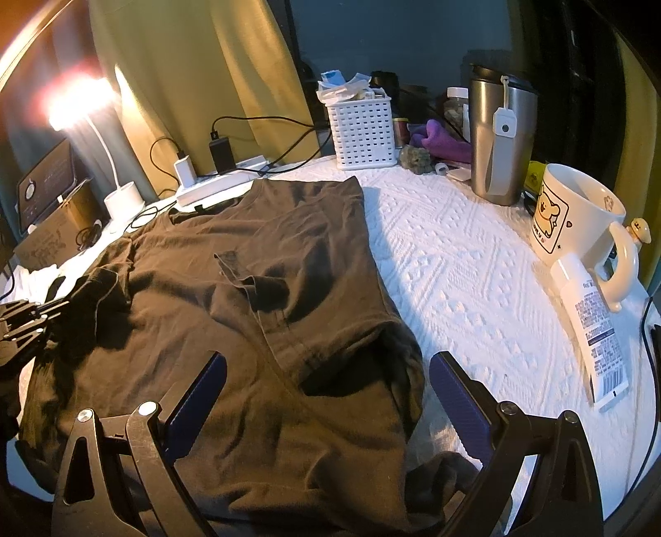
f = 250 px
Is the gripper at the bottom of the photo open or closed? The gripper is open, with its two fingers spread apart.
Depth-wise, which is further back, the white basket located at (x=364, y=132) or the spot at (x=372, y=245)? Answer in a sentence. The white basket located at (x=364, y=132) sits farther back.
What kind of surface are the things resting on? A table with a white textured cover
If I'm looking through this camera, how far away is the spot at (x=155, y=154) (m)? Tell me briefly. Around 0.393m.
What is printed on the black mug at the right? The mug is white, with a yellow cartoon animal on it.
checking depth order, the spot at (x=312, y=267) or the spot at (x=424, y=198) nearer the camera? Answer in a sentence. The spot at (x=312, y=267) is the nearer one.
